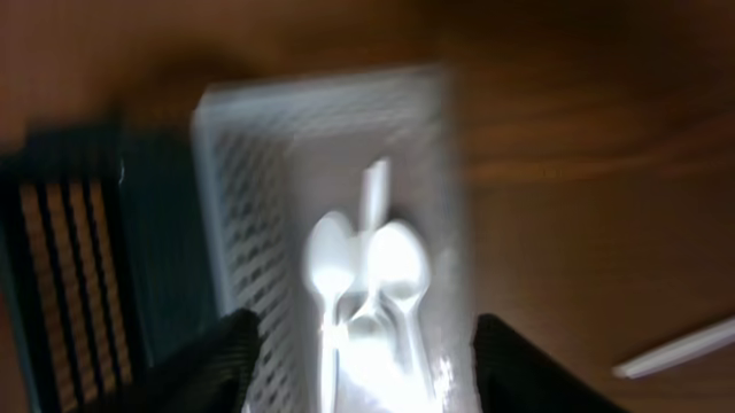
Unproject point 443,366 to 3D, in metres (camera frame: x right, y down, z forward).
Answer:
(0.061, 0.124, 0.283)

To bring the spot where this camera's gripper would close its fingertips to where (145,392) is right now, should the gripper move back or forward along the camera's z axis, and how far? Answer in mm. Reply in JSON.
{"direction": "back", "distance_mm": 38}

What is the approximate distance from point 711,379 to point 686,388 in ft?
0.06

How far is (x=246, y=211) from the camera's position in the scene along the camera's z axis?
0.22 m

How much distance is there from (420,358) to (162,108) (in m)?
0.28

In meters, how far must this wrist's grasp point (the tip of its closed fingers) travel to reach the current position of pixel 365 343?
0.20

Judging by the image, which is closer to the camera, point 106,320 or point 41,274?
point 41,274

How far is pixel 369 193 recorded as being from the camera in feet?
0.89

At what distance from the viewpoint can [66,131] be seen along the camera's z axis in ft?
0.65

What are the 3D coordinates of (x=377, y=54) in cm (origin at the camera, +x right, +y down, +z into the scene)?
(0.9, -10.7, 26.4)

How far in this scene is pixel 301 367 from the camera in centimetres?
28.6

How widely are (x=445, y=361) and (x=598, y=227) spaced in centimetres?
14.9

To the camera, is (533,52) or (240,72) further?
(240,72)

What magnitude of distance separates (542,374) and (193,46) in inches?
11.92

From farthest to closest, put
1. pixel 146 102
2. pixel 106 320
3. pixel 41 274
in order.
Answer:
pixel 146 102
pixel 106 320
pixel 41 274

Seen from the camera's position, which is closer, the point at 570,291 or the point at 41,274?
the point at 41,274

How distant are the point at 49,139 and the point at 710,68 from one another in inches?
15.97

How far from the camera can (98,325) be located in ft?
0.84

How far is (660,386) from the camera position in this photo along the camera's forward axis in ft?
0.88

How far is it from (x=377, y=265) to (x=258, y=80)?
6.38 inches

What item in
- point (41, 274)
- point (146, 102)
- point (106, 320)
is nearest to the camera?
point (41, 274)

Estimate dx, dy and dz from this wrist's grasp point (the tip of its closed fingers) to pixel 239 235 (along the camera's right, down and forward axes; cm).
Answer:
(-7.1, -1.7, 11.9)

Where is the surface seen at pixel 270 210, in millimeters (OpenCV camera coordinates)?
(-65, 4, 260)

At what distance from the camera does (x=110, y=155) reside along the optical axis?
0.26 m

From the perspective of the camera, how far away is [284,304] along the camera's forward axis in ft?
0.89

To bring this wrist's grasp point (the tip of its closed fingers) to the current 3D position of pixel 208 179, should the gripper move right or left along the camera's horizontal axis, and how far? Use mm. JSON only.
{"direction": "left", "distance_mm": 81}

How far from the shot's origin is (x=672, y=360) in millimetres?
266
